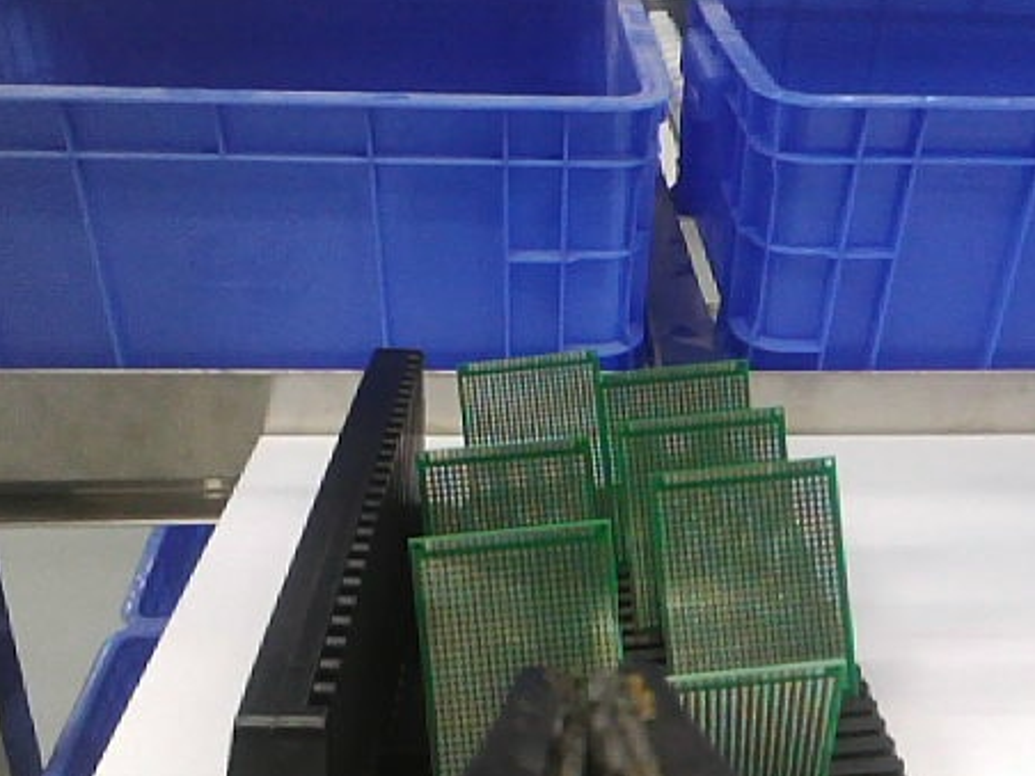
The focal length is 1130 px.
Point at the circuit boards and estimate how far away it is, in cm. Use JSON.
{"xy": [516, 639], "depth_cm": 32.9}
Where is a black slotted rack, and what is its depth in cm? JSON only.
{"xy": [319, 651], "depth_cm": 26.8}
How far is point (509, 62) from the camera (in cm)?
77.1
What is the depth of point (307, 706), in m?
0.252
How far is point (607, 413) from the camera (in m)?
0.428
